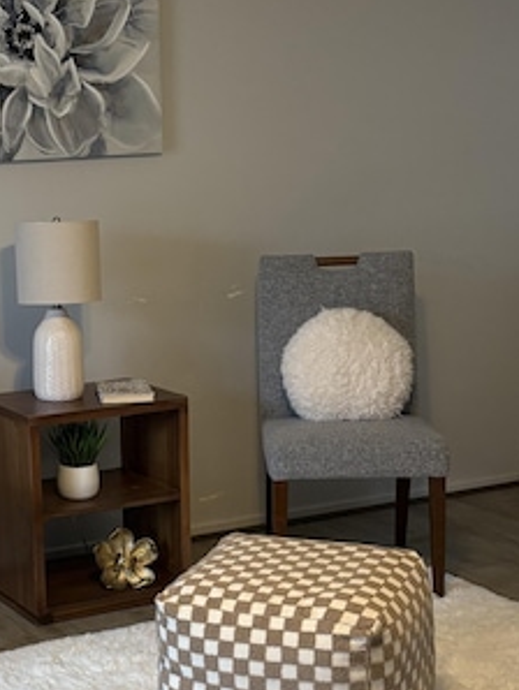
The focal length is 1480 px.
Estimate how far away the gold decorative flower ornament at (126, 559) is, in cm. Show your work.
Endpoints: (92, 556), (158, 556)
Actual size: about 19.4 cm
Size in the image = 158 - 92 = 66 px
Depth = focal length * actual size / size in the image = 1480 * 19.4 / 66 = 435.0 cm
